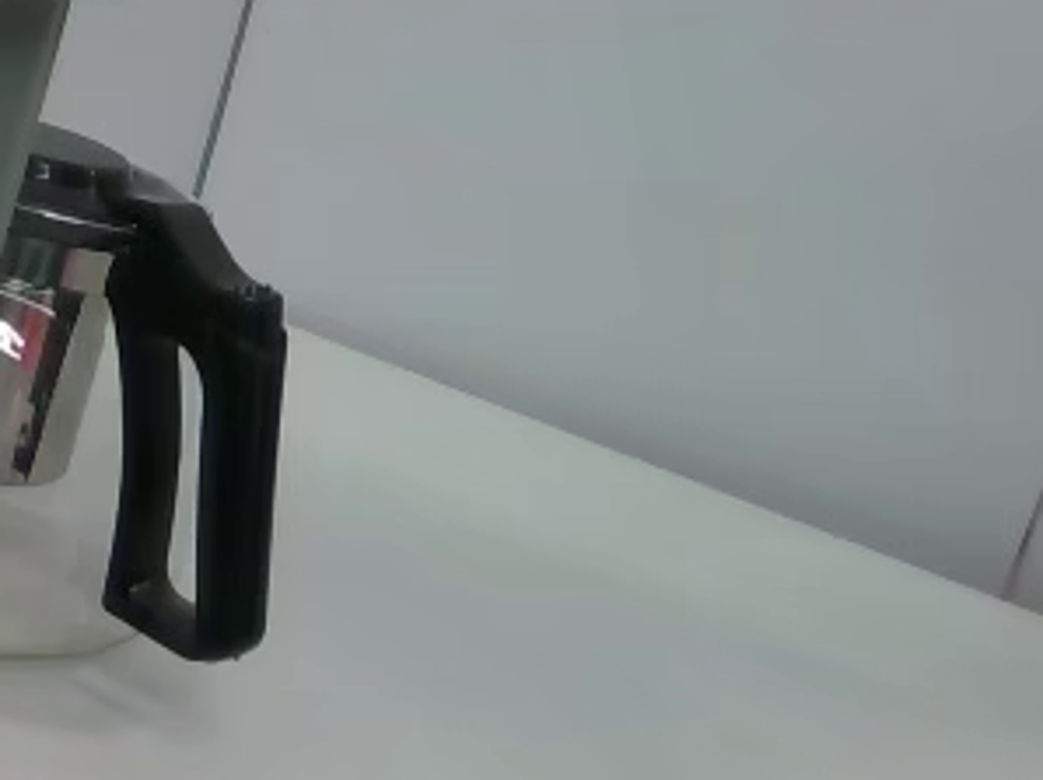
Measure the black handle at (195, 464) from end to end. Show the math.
Real span ≈ 10.8 cm
Opposite edges: (193, 204), (197, 658)
Span in pixels = √((197 − 193)² + (658 − 204)²) = 454 px
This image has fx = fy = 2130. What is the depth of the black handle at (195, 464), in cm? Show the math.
Distance from the camera = focal length × real span ÷ span in pixels = 2130 × 10.8 ÷ 454 = 50.7 cm
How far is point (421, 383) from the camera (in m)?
0.886
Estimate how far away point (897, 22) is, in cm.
84.5
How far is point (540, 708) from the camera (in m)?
0.597
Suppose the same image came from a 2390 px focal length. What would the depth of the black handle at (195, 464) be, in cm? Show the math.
Distance from the camera = focal length × real span ÷ span in pixels = 2390 × 10.8 ÷ 454 = 56.9 cm
